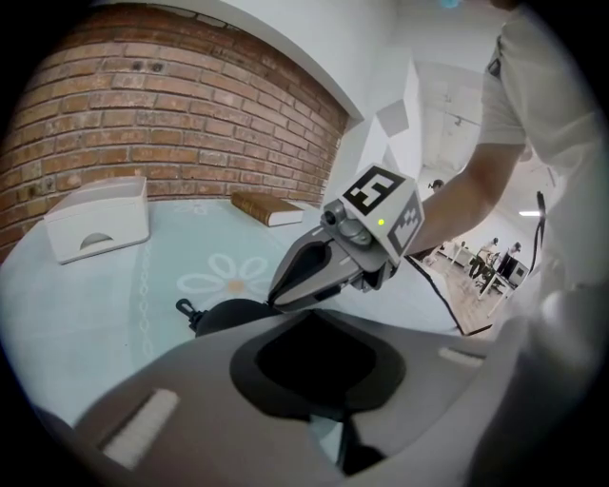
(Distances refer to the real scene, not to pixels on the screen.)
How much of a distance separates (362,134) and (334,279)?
1032mm

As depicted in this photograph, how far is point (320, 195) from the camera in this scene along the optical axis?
1020mm

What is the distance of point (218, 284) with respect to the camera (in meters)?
0.173

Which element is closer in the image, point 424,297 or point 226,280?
point 226,280

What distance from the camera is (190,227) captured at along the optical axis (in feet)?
0.879

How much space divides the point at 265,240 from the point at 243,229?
0.068m

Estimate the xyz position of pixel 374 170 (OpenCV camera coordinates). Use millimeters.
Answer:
(73, -75, 136)

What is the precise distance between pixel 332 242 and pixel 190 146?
572 mm

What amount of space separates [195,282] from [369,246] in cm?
21.9

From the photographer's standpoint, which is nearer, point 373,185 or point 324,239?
point 373,185

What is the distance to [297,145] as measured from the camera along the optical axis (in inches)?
26.53

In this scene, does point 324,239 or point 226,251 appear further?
point 226,251

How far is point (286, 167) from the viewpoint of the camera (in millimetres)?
704

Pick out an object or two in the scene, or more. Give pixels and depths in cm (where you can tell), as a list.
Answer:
- case [228, 311]: 11.3 cm
- white box [96, 224]
- brown book [270, 209]: 38.7 cm

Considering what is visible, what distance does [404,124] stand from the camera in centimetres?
78.1

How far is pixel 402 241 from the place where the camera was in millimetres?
124

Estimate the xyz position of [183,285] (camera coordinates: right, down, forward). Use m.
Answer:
(-0.160, 0.059, 0.148)

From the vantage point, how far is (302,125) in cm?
62.4
